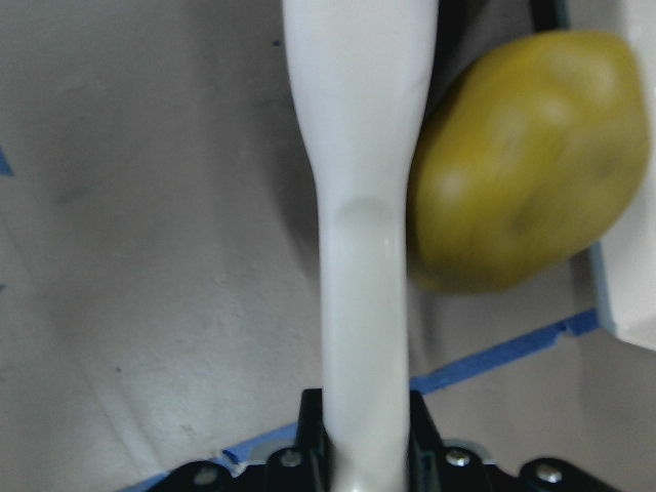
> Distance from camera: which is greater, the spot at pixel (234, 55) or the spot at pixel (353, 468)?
The spot at pixel (234, 55).
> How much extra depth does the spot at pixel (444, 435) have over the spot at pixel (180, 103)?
About 37 millimeters.
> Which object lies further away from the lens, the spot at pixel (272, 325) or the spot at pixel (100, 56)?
The spot at pixel (272, 325).
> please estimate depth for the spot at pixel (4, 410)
About 184 millimeters.
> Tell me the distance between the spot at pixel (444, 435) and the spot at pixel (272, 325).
About 89 millimeters.
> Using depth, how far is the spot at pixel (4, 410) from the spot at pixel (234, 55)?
About 162 millimeters.
